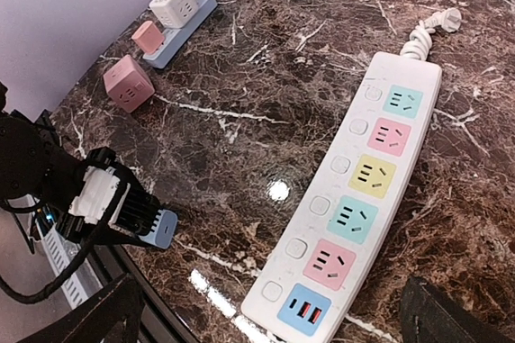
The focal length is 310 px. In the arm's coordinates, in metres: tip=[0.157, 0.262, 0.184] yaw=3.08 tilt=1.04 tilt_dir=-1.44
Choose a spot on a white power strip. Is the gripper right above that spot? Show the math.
White power strip: pixel (300, 299)
Where the gripper would land: (333, 305)
Error right in the picture ≈ -0.026 m
Error up in the picture ≈ 0.006 m
Picture right, in the arm's axes = (cos(yaw), sin(yaw)) = (cos(3.08), sin(3.08)) = (-0.998, 0.062)
Picture up, in the arm's axes = (-sin(yaw), cos(yaw)) = (-0.062, -0.998)
Move = error right · picture right + error up · picture up = -0.026 · (-0.998, 0.062) + 0.006 · (-0.062, -0.998) = (0.026, -0.008) m
New position = tip + move = (0.157, 0.262) + (0.026, -0.008) = (0.183, 0.254) m
Distance to move = √(0.026² + (-0.008)²) = 0.027 m
Lined up (within 0.02 m)? 0.027 ≥ 0.02, so no
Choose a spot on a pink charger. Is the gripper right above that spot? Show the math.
Pink charger: pixel (130, 87)
Where the gripper would land: (333, 305)
Error right in the picture ≈ -0.275 m
Error up in the picture ≈ 0.296 m
Picture right, in the arm's axes = (cos(yaw), sin(yaw)) = (cos(3.08), sin(3.08)) = (-0.998, 0.062)
Picture up, in the arm's axes = (-sin(yaw), cos(yaw)) = (-0.062, -0.998)
Move = error right · picture right + error up · picture up = -0.275 · (-0.998, 0.062) + 0.296 · (-0.062, -0.998) = (0.256, -0.312) m
New position = tip + move = (0.157, 0.262) + (0.256, -0.312) = (0.413, -0.050) m
Distance to move = √(0.256² + (-0.312)²) = 0.404 m
Lined up (within 0.02 m)? 0.404 ≥ 0.02, so no
